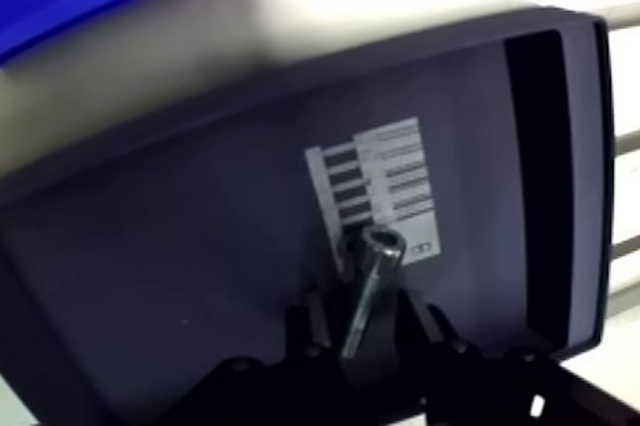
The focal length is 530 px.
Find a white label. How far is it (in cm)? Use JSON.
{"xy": [369, 170], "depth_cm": 15.7}
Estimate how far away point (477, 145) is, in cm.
15.5
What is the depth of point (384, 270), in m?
0.17
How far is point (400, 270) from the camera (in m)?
0.18
